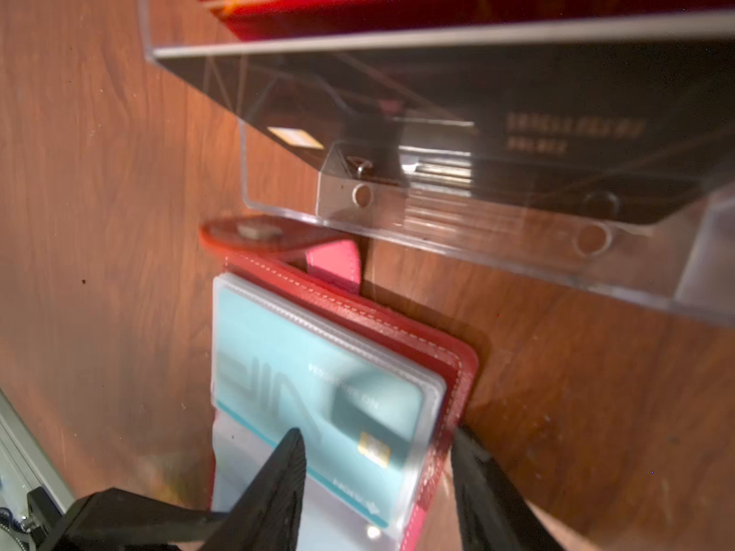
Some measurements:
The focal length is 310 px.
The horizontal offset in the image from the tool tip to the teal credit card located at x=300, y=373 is 2.7 centimetres left.
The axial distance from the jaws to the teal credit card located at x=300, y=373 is 2.3 centimetres.
